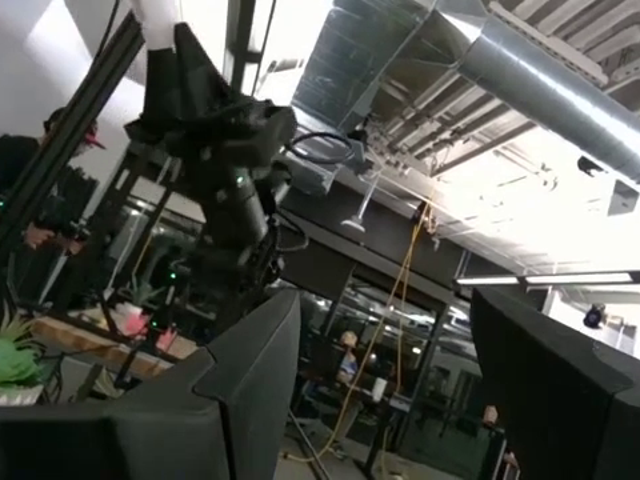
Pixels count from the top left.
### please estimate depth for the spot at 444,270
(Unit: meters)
4.88

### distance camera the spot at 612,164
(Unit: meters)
2.16

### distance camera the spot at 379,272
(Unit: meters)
4.73

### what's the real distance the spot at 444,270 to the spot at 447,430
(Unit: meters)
1.71

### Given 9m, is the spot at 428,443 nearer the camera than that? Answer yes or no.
Yes.

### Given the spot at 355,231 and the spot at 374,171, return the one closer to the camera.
spot at 374,171

